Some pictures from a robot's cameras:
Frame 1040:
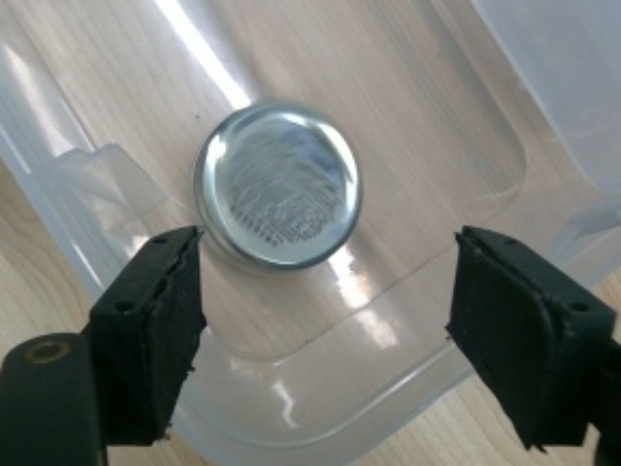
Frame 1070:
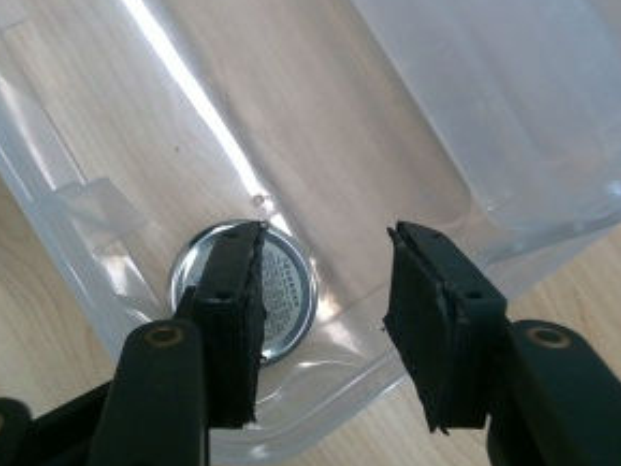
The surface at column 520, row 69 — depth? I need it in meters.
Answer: 0.280
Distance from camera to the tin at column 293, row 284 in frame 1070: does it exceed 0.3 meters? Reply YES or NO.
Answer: NO
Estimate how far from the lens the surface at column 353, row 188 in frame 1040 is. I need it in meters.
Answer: 0.204
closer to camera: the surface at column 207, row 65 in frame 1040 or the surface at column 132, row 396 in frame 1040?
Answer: surface at column 132, row 396 in frame 1040
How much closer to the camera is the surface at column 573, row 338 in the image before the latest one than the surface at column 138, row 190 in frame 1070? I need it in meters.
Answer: 0.160
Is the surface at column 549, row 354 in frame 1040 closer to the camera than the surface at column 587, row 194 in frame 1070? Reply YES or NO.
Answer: YES
